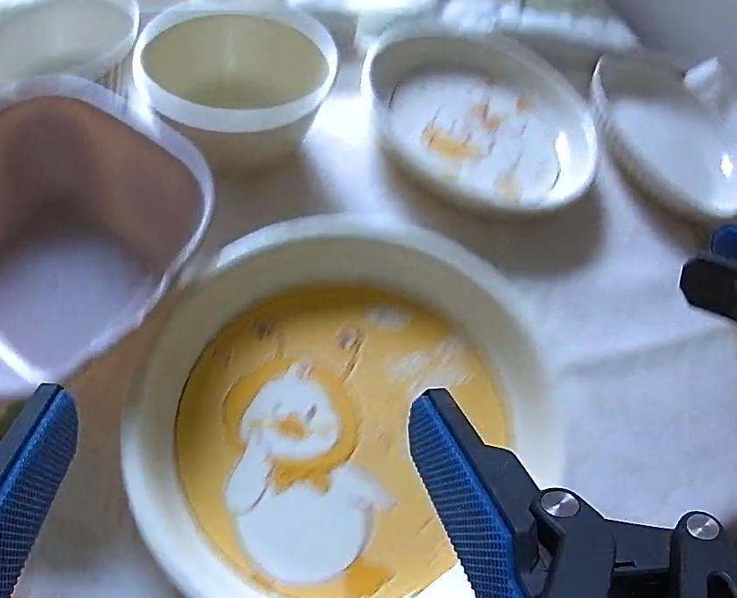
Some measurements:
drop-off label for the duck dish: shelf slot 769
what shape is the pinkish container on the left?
square with rounded corners
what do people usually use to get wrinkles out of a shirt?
an iron or a steamer
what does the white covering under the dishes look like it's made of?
It looks like fabric, probably a tablecloth.
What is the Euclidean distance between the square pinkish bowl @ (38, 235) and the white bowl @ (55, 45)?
14.8cm
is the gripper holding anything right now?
no, nothing between the jaws
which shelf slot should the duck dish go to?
It should go to shelf slot 769.
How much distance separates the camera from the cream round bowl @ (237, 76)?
31.1cm
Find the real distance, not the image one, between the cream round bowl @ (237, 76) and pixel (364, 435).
22.6cm
